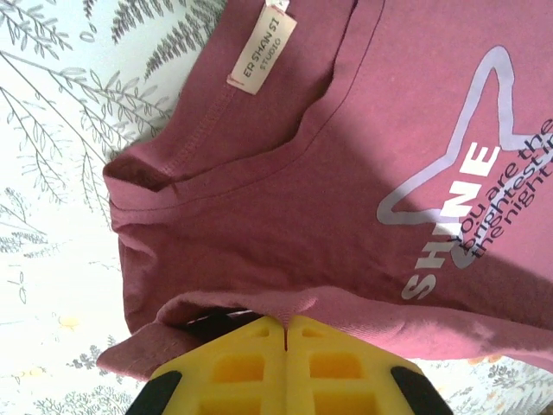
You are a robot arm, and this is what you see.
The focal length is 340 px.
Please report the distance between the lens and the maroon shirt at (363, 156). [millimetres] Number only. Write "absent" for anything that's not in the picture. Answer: 212
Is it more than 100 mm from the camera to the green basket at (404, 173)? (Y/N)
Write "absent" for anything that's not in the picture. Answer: absent
